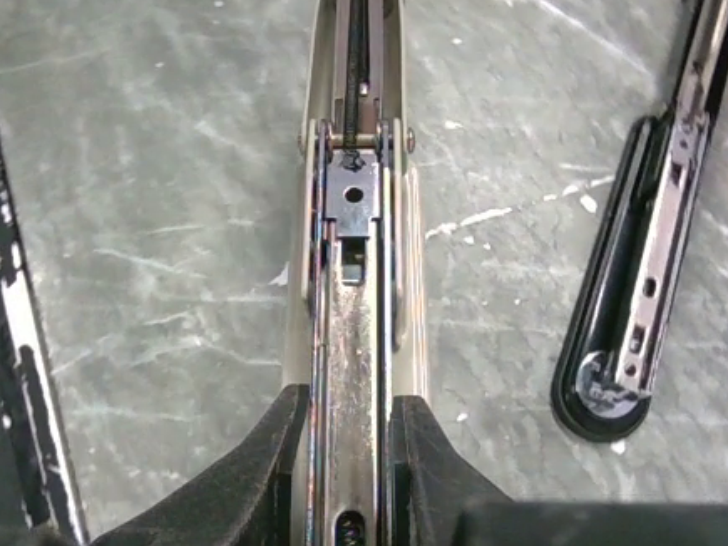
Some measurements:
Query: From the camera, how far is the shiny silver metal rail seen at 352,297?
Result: approx. 5.7 in
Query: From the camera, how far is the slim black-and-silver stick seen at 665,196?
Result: approx. 12.4 in
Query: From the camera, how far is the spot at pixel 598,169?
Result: approx. 13.6 in
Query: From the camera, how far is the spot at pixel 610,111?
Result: approx. 14.0 in
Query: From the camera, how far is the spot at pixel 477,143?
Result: approx. 13.8 in
